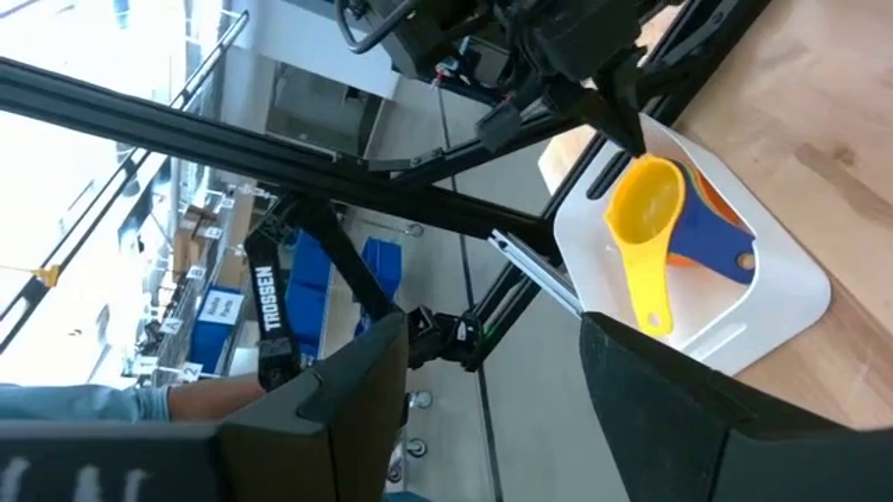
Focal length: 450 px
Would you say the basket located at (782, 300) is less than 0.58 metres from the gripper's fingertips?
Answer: yes
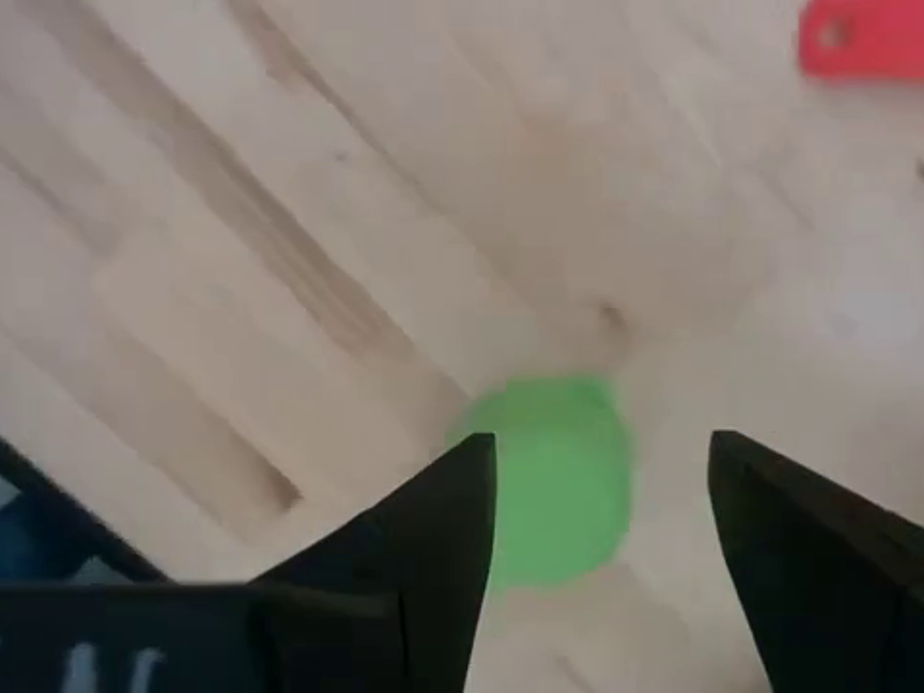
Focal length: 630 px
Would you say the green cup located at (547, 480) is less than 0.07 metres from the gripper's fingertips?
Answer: no
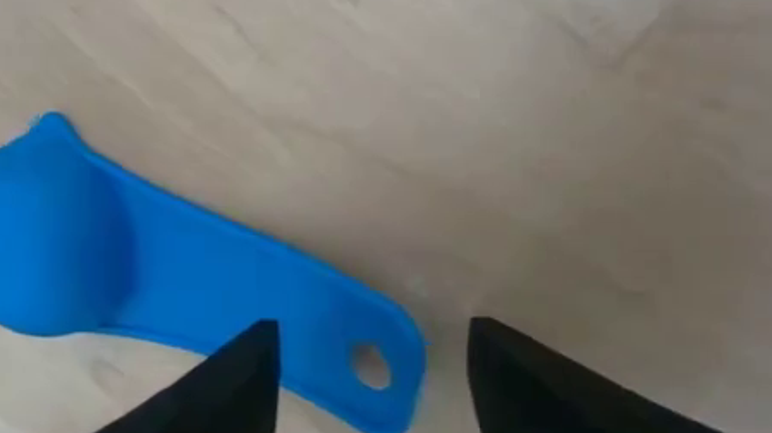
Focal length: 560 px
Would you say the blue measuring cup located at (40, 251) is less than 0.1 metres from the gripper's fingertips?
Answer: yes
